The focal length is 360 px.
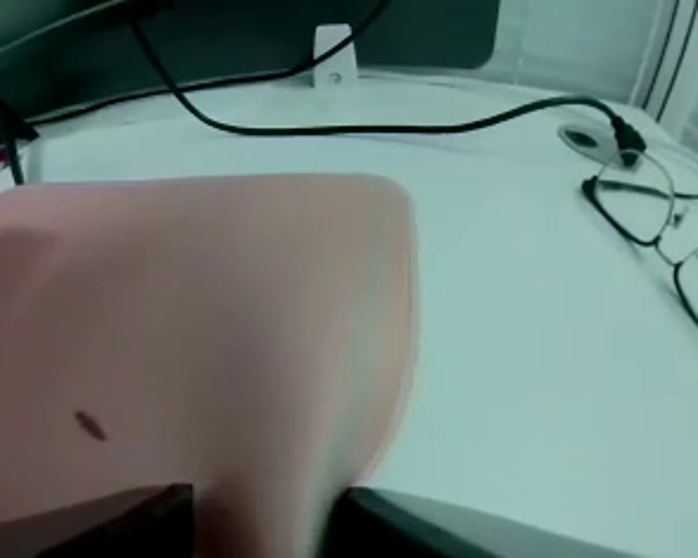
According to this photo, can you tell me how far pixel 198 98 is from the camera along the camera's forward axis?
1.042ft

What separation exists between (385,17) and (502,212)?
0.780 ft

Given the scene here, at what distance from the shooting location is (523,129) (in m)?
0.253

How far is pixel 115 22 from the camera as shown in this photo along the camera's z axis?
176mm

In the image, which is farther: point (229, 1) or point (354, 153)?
point (229, 1)

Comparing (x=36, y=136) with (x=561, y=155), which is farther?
(x=36, y=136)

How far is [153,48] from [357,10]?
0.205 m

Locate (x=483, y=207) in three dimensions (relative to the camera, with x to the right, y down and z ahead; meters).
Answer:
(0.072, -0.038, 0.194)

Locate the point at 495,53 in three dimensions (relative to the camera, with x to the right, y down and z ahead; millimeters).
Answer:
(155, -228, 342)

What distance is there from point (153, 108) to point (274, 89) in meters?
0.129

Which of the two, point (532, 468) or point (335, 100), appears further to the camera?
point (335, 100)

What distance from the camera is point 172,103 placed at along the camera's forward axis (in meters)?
0.319

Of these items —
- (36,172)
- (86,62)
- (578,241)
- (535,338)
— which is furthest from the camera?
(86,62)

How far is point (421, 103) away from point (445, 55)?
0.350 feet

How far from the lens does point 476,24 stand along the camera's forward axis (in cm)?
31.3

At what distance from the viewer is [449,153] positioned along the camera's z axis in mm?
230

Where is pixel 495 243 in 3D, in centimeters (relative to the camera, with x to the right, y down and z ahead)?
(7.1, -1.8, 17.7)

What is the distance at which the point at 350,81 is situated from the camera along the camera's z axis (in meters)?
0.315

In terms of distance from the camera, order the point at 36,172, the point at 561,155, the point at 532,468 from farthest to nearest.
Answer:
the point at 36,172
the point at 561,155
the point at 532,468

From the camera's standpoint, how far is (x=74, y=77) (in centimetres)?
30.8

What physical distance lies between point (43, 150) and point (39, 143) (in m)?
0.034

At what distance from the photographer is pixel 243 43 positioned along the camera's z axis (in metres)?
0.317

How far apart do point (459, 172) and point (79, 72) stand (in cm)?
40.6
